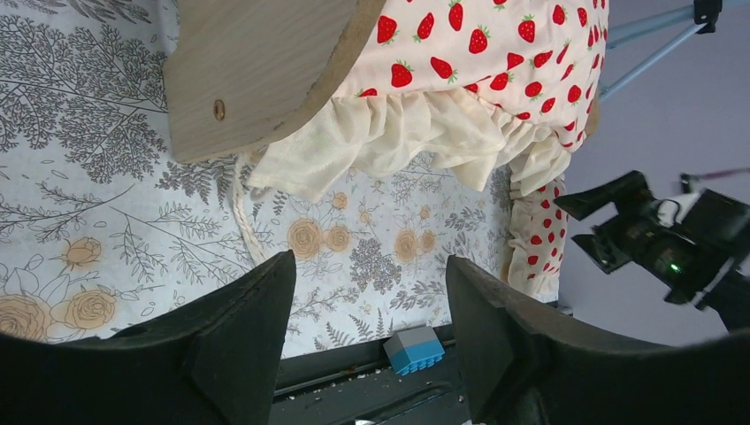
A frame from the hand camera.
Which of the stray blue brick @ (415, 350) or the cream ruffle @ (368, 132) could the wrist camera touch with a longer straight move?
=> the stray blue brick
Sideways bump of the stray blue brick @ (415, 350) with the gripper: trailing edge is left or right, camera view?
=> left
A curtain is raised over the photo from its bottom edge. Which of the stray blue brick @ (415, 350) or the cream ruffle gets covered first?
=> the stray blue brick
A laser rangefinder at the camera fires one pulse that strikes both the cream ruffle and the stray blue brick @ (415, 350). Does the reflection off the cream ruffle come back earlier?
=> yes
